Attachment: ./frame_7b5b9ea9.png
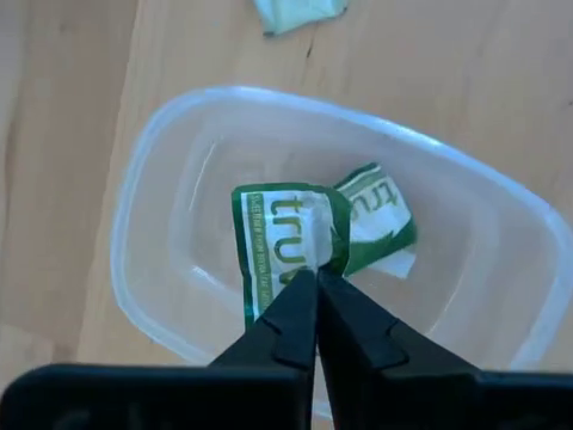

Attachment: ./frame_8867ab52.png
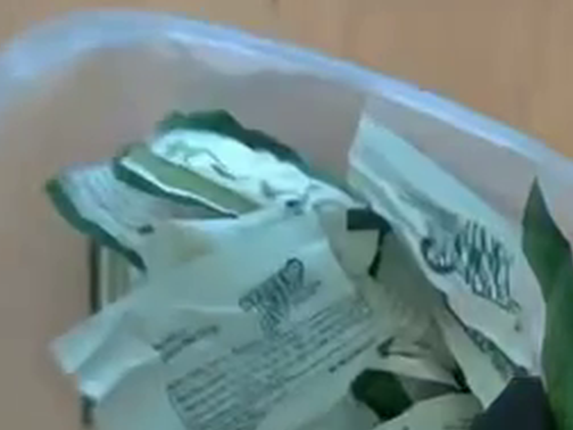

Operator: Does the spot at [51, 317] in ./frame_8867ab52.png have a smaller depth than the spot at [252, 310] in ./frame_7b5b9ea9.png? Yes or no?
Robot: No.
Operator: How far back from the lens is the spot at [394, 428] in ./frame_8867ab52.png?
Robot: About 14.6 centimetres.
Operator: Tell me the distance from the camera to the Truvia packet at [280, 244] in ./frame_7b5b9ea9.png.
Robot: About 11.3 centimetres.
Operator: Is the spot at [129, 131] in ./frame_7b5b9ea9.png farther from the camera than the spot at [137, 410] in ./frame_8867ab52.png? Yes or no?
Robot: Yes.
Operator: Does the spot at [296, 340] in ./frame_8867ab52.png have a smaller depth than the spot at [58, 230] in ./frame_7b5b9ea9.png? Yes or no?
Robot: Yes.
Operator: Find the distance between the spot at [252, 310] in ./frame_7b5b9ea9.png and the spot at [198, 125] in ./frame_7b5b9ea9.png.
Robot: About 9.0 centimetres.
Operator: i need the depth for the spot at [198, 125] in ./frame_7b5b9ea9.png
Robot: About 16.7 centimetres.
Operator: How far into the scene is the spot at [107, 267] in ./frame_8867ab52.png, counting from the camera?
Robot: About 16.2 centimetres.
